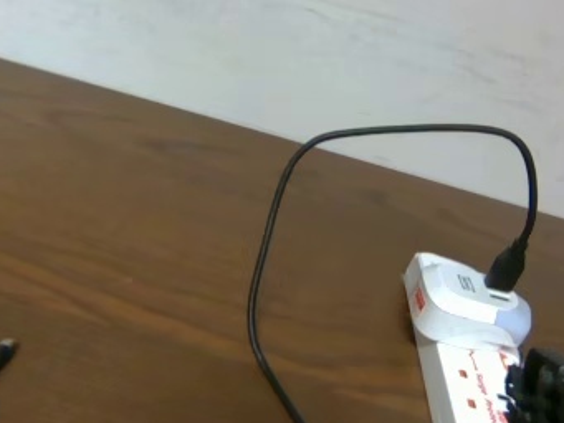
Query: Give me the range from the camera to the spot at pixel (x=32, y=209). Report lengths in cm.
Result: 38.3 cm
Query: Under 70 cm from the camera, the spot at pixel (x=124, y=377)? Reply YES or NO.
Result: YES
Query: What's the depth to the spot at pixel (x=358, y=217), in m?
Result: 0.510 m
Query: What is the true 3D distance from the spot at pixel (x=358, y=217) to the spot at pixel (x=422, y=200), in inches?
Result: 4.0 in
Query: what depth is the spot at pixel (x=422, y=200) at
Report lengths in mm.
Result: 576 mm
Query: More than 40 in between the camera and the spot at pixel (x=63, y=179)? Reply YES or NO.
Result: NO
